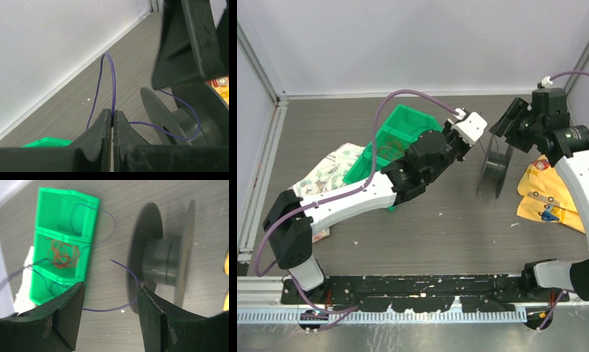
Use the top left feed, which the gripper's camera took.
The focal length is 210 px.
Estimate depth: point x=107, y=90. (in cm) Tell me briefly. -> 57.6 cm from the camera.
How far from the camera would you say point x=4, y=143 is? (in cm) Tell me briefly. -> 56.1 cm.
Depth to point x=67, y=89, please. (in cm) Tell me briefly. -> Maybe 62.4 cm.
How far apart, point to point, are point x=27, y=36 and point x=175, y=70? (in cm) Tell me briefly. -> They're about 47.7 cm apart.
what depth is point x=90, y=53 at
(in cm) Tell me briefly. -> Its depth is about 69.5 cm.
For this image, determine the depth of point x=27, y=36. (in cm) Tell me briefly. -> Around 53.6 cm.
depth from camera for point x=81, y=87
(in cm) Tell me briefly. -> 61.1 cm from the camera.
